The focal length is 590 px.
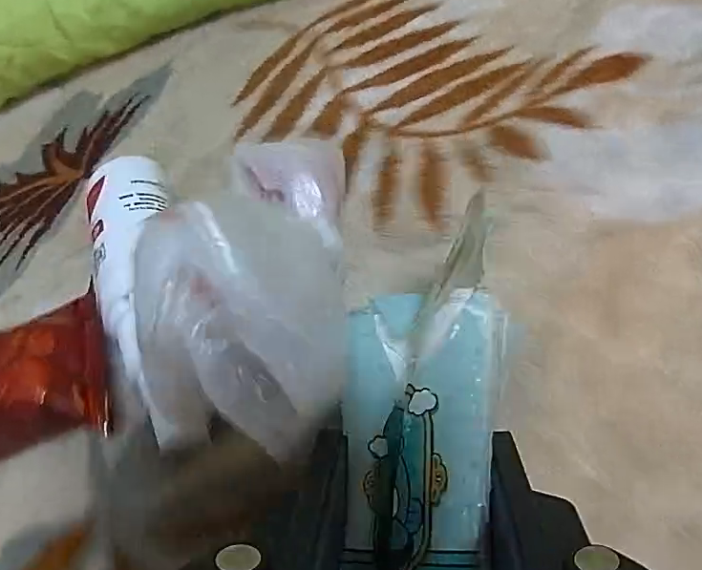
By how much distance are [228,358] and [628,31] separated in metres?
0.197

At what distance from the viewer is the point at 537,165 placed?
0.578ft

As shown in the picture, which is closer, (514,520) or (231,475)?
(514,520)

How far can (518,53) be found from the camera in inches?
8.23

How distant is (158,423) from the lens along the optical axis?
0.482 feet

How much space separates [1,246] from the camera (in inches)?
9.19

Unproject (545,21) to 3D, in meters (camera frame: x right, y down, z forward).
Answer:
(0.079, -0.110, 0.217)

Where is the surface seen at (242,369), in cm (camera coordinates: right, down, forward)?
(-2.3, 1.8, 12.3)

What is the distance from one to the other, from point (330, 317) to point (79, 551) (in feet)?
0.348

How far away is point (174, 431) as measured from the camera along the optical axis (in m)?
0.146

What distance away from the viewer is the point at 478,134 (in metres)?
0.190

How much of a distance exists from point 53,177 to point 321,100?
0.133m

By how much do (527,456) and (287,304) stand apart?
6.7 cm

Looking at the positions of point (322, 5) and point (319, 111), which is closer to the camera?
point (319, 111)

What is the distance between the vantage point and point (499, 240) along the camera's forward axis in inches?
6.50

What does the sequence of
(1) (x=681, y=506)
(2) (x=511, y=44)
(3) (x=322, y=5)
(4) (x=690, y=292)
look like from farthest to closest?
1. (3) (x=322, y=5)
2. (2) (x=511, y=44)
3. (4) (x=690, y=292)
4. (1) (x=681, y=506)

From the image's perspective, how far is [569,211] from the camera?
0.538ft

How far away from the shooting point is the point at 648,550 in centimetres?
11.0

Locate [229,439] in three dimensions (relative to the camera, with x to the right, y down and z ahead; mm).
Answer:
(-34, 42, 155)

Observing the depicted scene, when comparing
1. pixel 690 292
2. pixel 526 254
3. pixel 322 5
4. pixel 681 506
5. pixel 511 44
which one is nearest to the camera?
pixel 681 506

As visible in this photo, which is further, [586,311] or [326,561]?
[586,311]

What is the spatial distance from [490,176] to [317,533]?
0.128 m

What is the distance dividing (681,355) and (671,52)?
0.131 m
